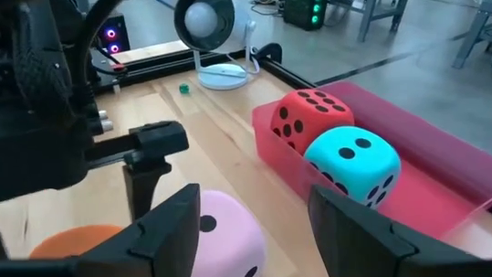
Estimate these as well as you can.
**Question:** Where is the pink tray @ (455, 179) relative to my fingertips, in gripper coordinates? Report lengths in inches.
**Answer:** 10.7 in to the right / 4.5 in down / 9.2 in forward

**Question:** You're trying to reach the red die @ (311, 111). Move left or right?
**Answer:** right

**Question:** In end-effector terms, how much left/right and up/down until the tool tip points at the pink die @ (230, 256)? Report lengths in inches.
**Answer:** 0.4 in to the left / 4.0 in down

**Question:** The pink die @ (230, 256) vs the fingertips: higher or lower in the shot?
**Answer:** lower

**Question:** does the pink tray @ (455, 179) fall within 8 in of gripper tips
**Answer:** no

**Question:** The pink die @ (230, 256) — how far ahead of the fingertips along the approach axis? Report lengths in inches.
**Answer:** approx. 3.4 in

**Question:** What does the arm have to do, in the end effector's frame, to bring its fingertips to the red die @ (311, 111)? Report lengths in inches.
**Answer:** 3.2 in to the right / 1.1 in down / 9.4 in forward

